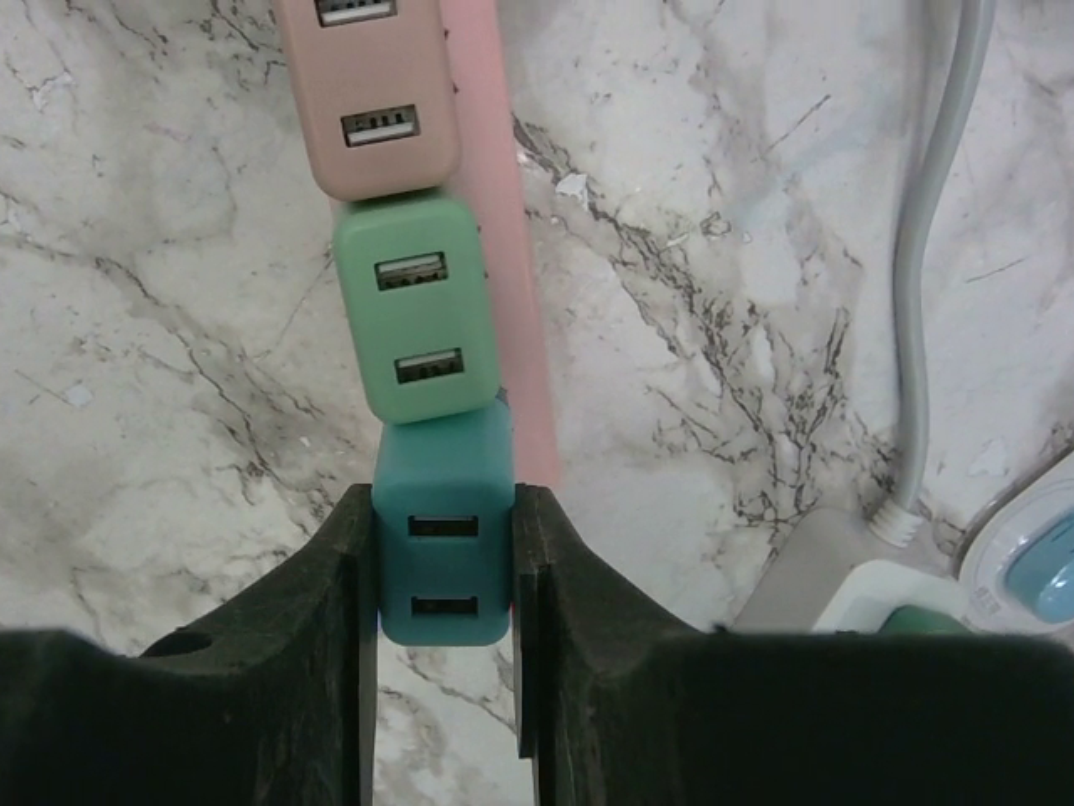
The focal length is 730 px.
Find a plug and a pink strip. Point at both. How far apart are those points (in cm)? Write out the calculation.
Plug: at (443, 477), depth ~ 12.9 cm
Pink strip: at (484, 183), depth ~ 16.6 cm
Offset in the image plane ~ 6.4 cm
Depth offset = 16.6 - 12.9 = 3.7 cm
Total distance = sqrt(offset in the image plane**2 + depth offset**2) = sqrt(6.4**2 + 3.7**2) = 7.4 cm
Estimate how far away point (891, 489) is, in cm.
24.9
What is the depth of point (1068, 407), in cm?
24.5
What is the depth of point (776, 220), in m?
0.207
